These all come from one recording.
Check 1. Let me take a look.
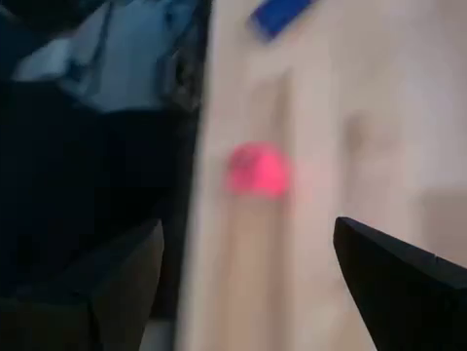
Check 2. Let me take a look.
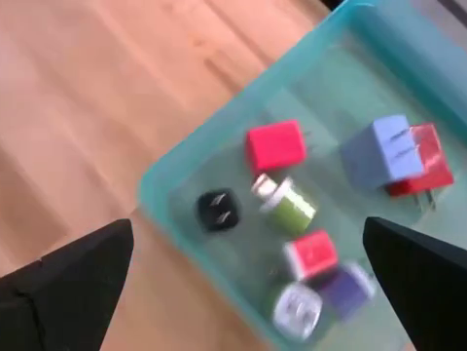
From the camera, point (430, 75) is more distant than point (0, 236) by 0.047 m.
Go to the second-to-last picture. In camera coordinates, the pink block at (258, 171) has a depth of 0.233 m.
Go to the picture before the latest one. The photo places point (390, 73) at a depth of 0.248 m.
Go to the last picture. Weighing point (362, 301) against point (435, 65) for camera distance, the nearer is point (362, 301).
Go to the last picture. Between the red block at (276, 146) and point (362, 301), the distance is 0.125 m.
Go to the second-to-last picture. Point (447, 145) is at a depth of 0.215 m.
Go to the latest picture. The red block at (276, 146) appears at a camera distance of 0.236 m.
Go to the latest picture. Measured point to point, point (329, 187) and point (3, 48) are 0.309 m apart.
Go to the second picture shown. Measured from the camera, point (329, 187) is 0.274 m away.
